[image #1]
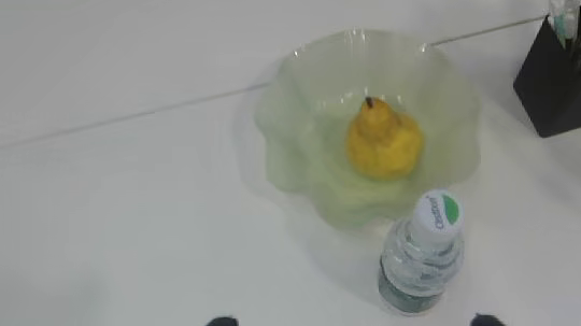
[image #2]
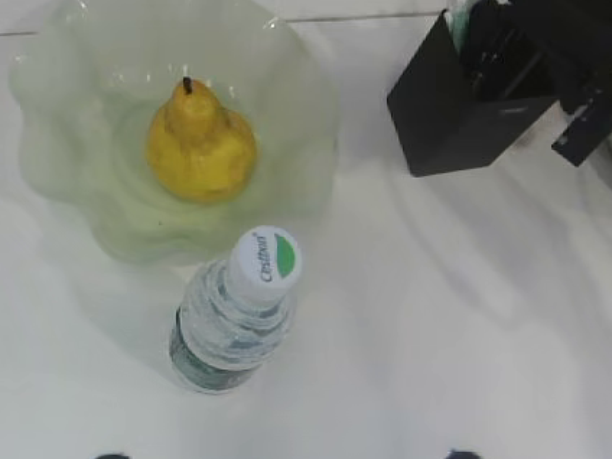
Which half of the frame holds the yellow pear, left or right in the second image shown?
left
